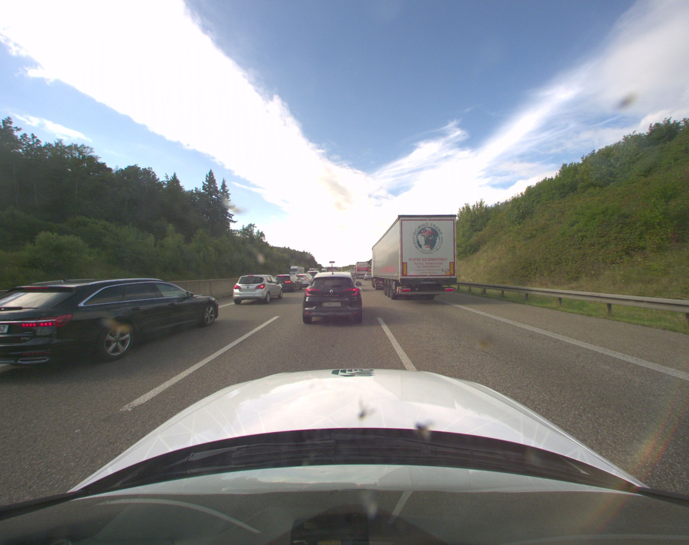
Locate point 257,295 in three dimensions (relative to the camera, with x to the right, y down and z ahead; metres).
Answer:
(-4.42, 1.17, 12.49)

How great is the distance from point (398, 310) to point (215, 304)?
6.62m

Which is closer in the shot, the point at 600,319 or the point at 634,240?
the point at 600,319

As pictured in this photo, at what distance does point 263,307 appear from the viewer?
11.9 meters

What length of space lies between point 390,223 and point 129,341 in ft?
30.9

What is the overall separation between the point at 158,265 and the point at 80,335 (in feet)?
146

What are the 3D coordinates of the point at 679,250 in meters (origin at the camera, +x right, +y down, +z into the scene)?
(14.92, -0.89, 11.65)

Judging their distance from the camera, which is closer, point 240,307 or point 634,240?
point 240,307

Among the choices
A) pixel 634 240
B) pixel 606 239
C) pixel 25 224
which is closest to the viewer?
pixel 634 240

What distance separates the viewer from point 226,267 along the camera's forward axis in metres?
62.6

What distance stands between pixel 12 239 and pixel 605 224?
183 feet

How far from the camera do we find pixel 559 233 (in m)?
17.9

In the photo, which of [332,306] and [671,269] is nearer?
[332,306]

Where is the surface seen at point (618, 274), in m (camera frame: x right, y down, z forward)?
(12.31, 0.16, 11.76)

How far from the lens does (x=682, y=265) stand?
1087 cm

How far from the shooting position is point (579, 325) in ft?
23.0

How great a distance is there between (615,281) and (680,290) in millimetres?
2646

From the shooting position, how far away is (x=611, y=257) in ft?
44.2

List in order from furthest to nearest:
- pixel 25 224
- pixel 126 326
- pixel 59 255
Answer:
pixel 25 224, pixel 59 255, pixel 126 326

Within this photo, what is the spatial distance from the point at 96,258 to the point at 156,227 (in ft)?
134

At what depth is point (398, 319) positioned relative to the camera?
8.40 m

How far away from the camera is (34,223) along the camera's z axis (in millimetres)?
32901

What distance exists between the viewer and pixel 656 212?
12.4 metres
